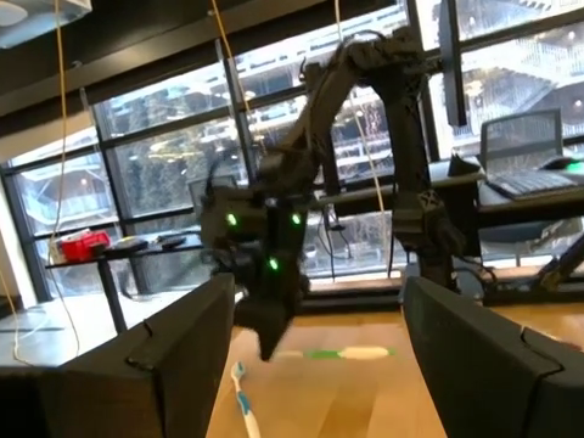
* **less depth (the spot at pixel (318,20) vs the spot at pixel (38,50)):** spot at pixel (318,20)
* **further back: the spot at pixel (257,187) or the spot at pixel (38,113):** spot at pixel (38,113)
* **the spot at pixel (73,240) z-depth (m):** 2.55
